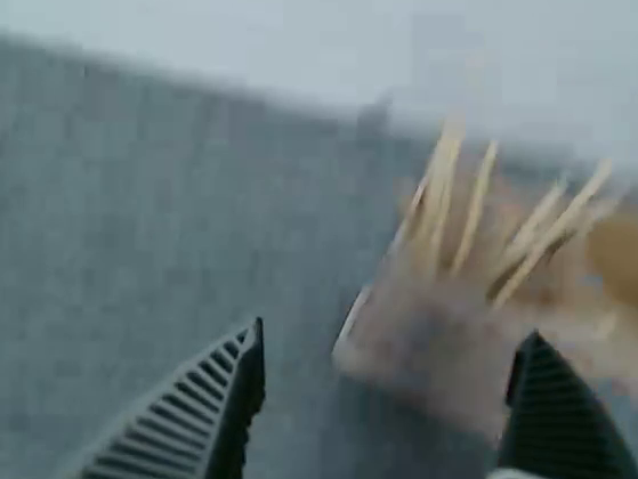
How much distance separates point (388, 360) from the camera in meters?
0.338

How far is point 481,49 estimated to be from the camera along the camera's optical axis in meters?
0.419

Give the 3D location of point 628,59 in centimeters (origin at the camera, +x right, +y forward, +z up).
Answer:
(24.2, 40.8, 14.1)

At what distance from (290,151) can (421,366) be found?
8.45 inches

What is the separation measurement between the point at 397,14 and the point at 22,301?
338 millimetres

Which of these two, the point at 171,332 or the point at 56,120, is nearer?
the point at 171,332

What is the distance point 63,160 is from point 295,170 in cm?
18.1

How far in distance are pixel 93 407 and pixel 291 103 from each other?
11.70 inches

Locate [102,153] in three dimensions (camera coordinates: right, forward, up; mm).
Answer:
(-173, 413, 69)

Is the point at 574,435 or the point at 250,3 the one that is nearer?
the point at 574,435

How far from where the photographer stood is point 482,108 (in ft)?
1.548

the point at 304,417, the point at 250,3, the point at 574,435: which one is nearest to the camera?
the point at 574,435

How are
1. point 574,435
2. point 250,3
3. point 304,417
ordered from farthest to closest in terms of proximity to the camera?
point 250,3
point 304,417
point 574,435

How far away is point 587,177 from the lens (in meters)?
0.482

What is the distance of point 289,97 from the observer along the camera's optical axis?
47.3cm

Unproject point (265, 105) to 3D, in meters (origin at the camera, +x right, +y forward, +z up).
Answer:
(-0.048, 0.463, 0.120)

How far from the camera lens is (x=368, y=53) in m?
0.434

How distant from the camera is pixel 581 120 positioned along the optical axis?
1.537ft

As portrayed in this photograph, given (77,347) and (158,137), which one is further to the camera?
(158,137)

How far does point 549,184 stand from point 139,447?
18.23 inches

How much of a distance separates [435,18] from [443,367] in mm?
262

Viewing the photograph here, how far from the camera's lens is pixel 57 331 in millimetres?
332

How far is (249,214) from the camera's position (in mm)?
401
